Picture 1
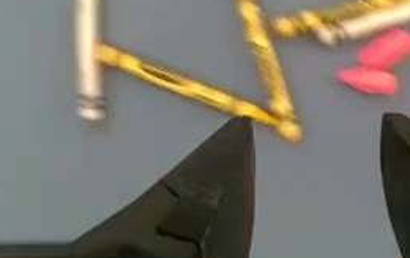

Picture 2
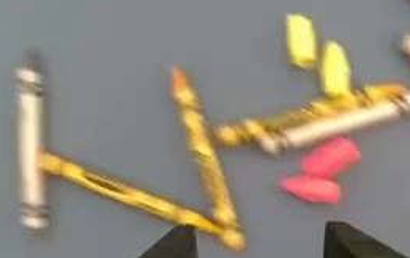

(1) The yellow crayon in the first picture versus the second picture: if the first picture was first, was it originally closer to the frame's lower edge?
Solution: no
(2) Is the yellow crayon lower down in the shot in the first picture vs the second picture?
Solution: no
